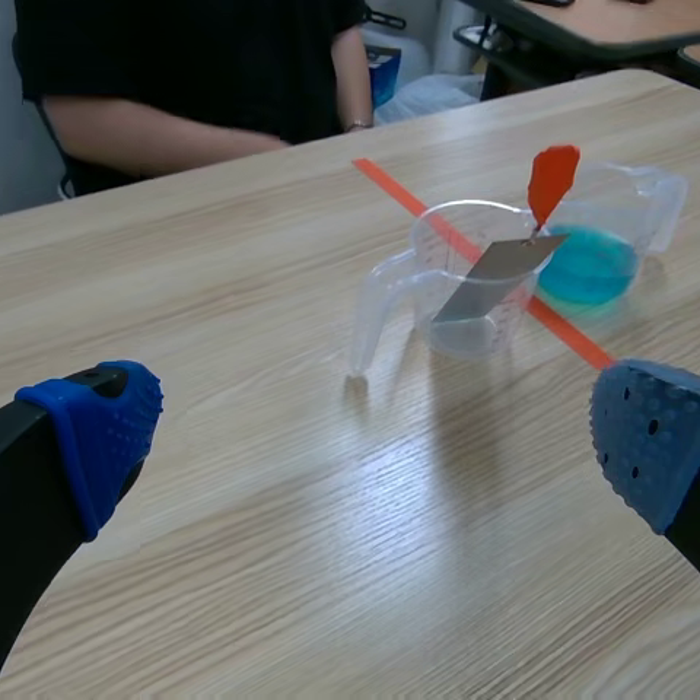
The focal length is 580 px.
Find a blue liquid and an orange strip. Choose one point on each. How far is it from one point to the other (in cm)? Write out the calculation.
Blue liquid: pixel (591, 270), depth: about 44.3 cm
Orange strip: pixel (575, 339), depth: about 44.3 cm
Offset across the image: about 5.5 cm
Depth offset = 44.3 - 44.3 = 0.0 cm
Straight-line distance = sqrt(offset across the image^2 + depth offset^2) = sqrt(5.5^2 + 0.0^2) = 5.5 cm
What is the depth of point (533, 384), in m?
0.411
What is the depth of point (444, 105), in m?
2.362
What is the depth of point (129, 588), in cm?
30.5
